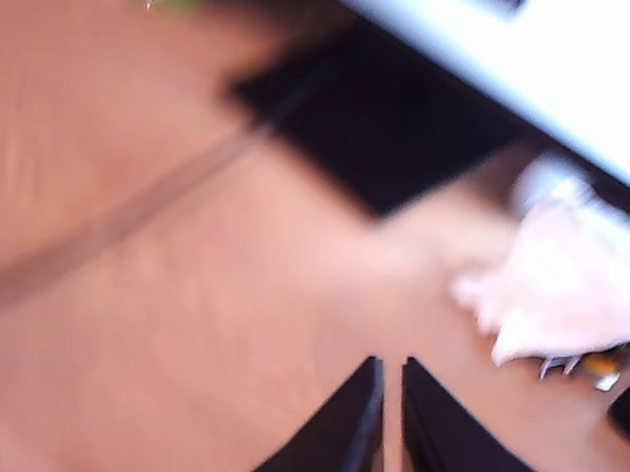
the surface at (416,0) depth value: 43.3 centimeters
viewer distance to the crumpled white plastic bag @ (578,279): 43.6 centimeters
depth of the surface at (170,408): 39.9 centimeters
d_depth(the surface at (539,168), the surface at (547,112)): 12.3 centimeters
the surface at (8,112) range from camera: 55.5 centimeters
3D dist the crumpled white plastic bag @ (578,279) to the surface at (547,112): 10.9 centimeters
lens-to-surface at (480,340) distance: 45.0 centimeters
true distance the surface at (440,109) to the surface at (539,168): 11.8 centimeters
